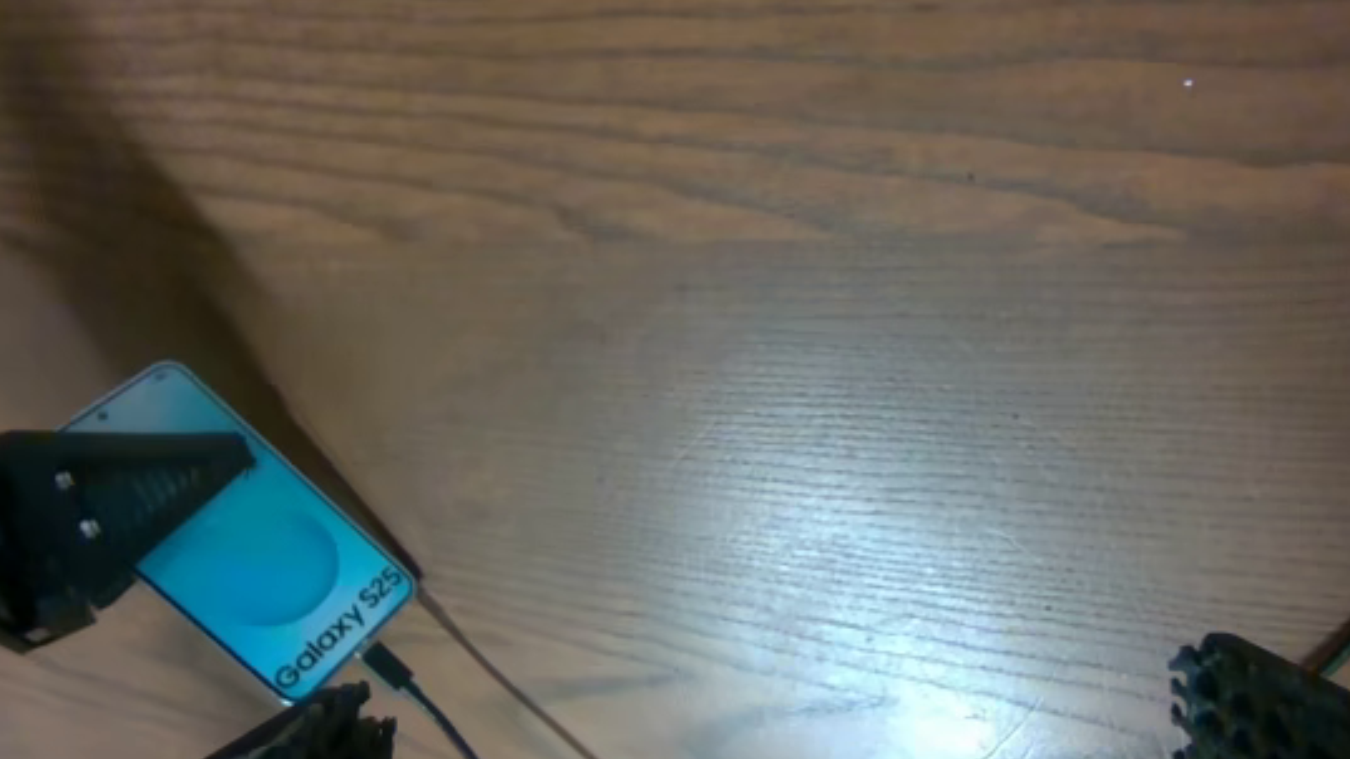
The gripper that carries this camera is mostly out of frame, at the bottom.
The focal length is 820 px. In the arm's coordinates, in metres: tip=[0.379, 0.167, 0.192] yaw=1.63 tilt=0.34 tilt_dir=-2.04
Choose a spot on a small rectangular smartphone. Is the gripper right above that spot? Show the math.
Small rectangular smartphone: at (270, 569)
Spot straight below the gripper: (919, 390)
Gap right in the image ≈ -0.257 m
Gap up in the image ≈ -0.086 m
Image right, in the arm's axes = (cos(yaw), sin(yaw)) = (cos(1.63), sin(1.63)) = (-0.059, 0.998)
Image up, in the arm's axes = (-sin(yaw), cos(yaw)) = (-0.998, -0.059)
Move = gap right × image right + gap up × image up = -0.257 × (-0.059, 0.998) + (-0.086) × (-0.998, -0.059) = (0.101, -0.251) m
New position = tip + move = (0.379, 0.167) + (0.101, -0.251) = (0.480, -0.084) m
Length of the move = √(0.101² + (-0.251)²) = 0.271 m
Lined up (within 0.02 m)? 0.271 ≥ 0.02, so no
